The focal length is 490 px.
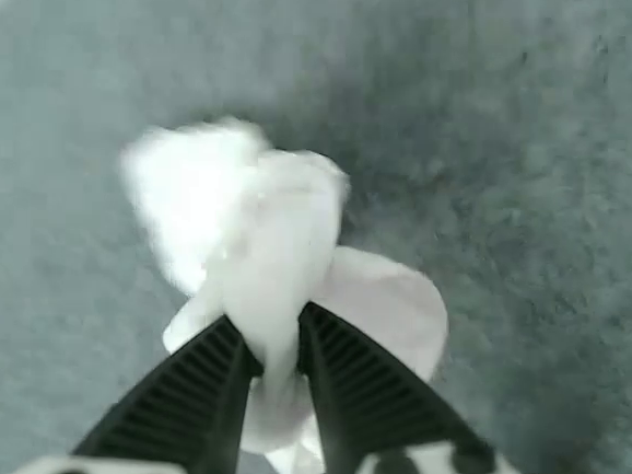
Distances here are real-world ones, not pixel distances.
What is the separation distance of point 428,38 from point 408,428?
0.263 metres

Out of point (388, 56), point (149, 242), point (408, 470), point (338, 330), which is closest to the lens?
point (408, 470)

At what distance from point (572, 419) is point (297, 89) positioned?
0.812 ft

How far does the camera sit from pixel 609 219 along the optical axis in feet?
0.883

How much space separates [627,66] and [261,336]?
263 mm

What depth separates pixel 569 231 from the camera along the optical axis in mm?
274

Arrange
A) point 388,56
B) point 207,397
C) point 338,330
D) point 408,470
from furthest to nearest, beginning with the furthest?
point 388,56 > point 338,330 > point 207,397 > point 408,470

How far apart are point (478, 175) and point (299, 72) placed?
0.129m

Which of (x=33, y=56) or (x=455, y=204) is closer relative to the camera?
(x=455, y=204)

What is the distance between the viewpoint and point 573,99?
27.5 centimetres

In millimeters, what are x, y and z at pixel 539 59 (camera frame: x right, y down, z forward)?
(126, -100, 280)

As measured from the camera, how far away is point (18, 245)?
1.200ft

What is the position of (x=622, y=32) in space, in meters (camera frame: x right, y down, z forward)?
(0.167, -0.112, 0.270)

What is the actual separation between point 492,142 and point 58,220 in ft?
0.985

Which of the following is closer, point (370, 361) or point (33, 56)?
point (370, 361)

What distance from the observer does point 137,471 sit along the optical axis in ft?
0.243

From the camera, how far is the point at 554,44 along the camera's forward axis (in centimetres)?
27.8

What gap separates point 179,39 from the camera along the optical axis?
336 millimetres

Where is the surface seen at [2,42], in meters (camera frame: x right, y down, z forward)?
(-0.241, -0.150, 0.374)

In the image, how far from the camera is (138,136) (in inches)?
13.49

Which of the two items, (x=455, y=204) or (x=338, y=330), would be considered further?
(x=455, y=204)

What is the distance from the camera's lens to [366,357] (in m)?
0.106
